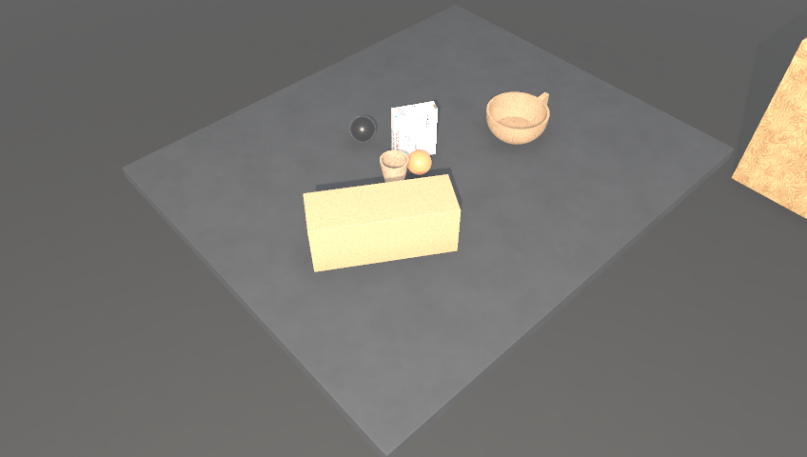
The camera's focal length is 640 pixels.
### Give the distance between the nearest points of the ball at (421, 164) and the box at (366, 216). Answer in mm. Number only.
90

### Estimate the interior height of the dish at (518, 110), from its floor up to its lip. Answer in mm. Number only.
43

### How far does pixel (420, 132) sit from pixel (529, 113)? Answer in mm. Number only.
235

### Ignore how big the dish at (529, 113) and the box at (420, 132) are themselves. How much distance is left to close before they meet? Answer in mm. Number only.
103

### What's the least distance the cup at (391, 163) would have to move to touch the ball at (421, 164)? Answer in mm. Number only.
14

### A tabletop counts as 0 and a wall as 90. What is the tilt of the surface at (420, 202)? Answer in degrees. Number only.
0

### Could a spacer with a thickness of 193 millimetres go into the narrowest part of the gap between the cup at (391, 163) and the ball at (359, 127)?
No.

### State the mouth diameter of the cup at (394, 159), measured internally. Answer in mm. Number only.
43

